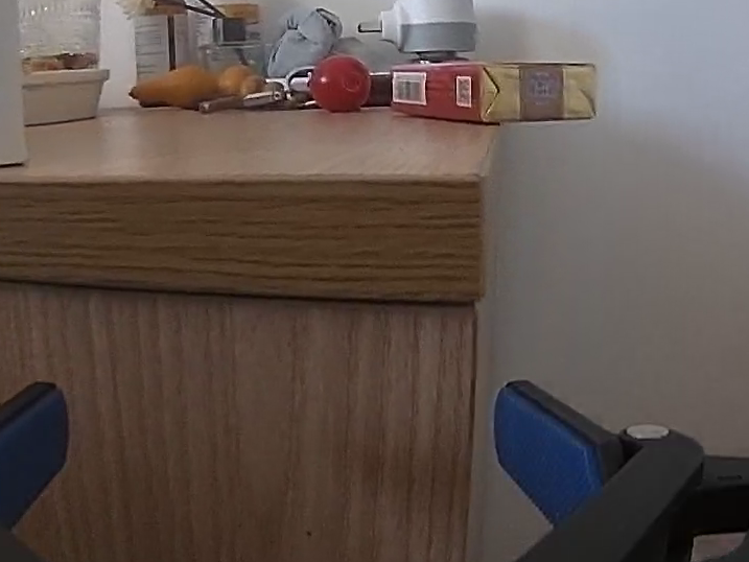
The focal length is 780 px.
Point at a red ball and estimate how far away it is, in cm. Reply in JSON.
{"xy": [340, 82], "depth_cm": 38.8}
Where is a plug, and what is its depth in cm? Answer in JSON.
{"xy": [431, 24], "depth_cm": 53.0}
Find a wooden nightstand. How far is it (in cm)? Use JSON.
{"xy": [270, 397], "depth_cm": 17.3}
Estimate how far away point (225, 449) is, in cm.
18.0
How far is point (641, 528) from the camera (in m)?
0.07
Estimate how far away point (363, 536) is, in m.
0.17
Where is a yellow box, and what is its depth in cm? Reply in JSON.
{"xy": [549, 92], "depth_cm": 27.4}
